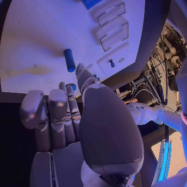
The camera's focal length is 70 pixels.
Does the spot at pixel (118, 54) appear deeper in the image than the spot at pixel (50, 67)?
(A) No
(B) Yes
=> B
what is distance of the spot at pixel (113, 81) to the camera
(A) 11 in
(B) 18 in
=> B
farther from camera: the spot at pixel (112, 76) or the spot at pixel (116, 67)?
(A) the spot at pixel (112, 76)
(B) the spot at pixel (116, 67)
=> A
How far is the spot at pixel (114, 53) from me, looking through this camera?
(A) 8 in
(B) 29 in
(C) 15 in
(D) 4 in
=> A
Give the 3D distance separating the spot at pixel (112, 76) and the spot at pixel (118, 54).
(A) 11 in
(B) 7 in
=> B
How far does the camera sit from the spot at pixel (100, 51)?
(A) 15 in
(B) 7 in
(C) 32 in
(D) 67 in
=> B
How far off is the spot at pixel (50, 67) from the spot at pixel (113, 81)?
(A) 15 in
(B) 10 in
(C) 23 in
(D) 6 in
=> A
